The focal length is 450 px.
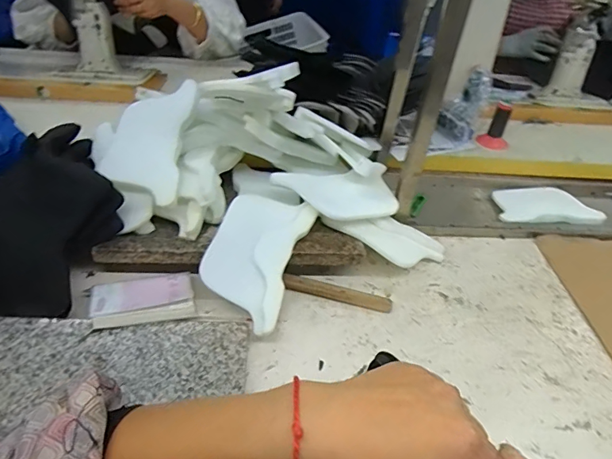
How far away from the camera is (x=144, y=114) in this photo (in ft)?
2.41

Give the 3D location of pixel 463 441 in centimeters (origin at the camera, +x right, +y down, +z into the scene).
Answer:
(8.1, 10.9, 23.0)

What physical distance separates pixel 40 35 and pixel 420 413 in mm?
1364

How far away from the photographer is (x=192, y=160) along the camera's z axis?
2.361 feet

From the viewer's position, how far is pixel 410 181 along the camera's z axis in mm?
737

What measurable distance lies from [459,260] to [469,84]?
451 mm

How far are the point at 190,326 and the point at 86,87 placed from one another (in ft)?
2.21

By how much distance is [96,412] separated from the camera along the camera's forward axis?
9.96 inches

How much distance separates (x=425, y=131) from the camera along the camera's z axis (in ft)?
2.25

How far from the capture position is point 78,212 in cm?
60.2

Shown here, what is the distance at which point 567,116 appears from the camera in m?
1.12

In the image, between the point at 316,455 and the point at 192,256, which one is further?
the point at 192,256

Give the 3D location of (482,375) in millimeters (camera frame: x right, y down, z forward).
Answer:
(234, 193, 590)

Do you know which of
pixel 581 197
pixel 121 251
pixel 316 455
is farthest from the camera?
pixel 581 197

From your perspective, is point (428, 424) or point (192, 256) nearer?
point (428, 424)

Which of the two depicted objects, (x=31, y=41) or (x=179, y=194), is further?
(x=31, y=41)

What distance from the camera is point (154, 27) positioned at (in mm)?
1222

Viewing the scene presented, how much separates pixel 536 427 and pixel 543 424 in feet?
0.04

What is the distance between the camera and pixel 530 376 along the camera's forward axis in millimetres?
596

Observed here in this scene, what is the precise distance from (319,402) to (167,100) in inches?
24.69

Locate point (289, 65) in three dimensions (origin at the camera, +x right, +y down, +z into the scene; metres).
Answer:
(-0.027, -0.271, 0.740)

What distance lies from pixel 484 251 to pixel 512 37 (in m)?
0.82

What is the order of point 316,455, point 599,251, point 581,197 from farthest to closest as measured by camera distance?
point 581,197 → point 599,251 → point 316,455
